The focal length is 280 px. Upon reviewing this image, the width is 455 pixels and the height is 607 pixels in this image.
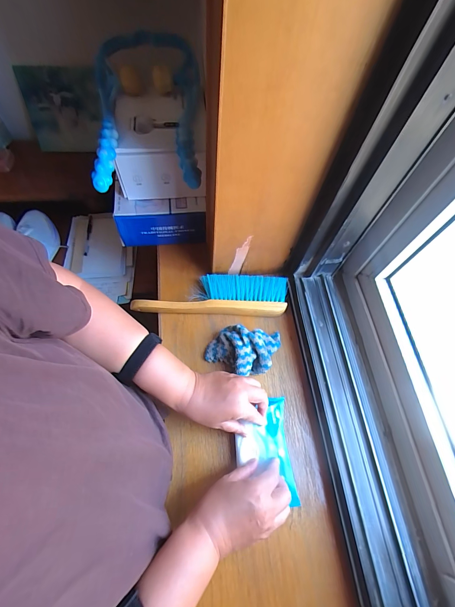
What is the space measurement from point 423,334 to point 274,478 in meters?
0.378

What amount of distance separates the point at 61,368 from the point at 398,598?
0.537 m

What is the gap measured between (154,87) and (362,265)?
0.533 meters

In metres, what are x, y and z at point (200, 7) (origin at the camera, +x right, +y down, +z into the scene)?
(-0.045, -0.484, 0.494)

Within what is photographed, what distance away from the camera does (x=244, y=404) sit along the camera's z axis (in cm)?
39.6

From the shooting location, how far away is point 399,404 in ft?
1.744

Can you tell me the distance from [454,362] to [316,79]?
48.6 centimetres

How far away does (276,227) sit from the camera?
19.38 inches

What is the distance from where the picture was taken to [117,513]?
266 mm

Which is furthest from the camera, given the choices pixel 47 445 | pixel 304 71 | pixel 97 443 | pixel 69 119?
pixel 69 119

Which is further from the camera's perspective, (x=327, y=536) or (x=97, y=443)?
(x=327, y=536)

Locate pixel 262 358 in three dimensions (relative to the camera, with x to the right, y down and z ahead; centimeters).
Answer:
(6.2, 9.8, 49.6)

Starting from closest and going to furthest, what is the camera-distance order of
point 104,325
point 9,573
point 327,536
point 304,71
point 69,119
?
point 9,573 → point 304,71 → point 104,325 → point 327,536 → point 69,119

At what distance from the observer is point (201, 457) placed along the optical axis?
1.500ft

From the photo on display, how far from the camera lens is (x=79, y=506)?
21.8 cm

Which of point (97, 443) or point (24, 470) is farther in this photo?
point (97, 443)

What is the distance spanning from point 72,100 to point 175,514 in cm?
103.8

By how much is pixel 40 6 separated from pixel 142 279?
58.5 centimetres

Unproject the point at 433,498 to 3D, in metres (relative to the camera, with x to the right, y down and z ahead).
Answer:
(0.335, 0.319, 0.450)

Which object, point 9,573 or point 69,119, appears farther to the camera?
point 69,119

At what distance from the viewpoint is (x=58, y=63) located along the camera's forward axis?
743 millimetres

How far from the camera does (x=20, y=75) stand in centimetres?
81.7

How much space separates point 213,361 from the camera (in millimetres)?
524
